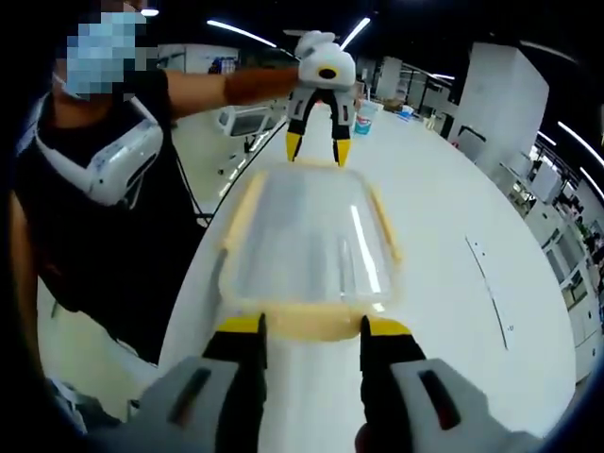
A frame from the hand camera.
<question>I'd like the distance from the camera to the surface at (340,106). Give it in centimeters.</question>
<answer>About 24.7 cm.</answer>
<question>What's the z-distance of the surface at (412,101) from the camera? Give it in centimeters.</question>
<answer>About 472.5 cm.</answer>
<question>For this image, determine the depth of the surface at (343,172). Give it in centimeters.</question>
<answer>About 26.3 cm.</answer>
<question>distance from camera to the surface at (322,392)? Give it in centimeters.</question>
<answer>About 17.2 cm.</answer>
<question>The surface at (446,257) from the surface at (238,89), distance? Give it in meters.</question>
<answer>About 0.570 m.</answer>
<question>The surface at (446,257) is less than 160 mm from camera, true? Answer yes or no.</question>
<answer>No.</answer>
